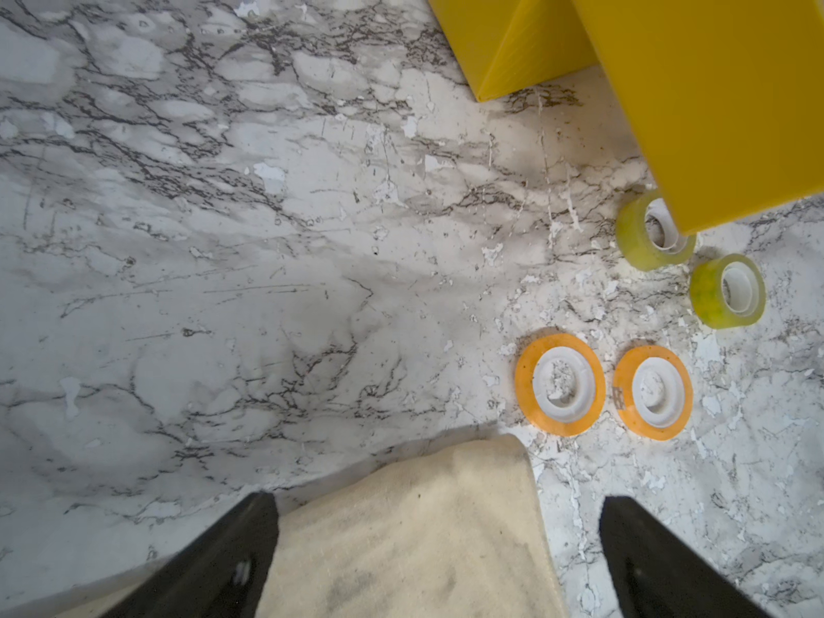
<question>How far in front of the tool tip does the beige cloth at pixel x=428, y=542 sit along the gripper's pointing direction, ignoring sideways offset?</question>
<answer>Approx. 0.041 meters</answer>
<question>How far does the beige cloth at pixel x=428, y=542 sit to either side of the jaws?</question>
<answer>0.005 meters to the left</answer>
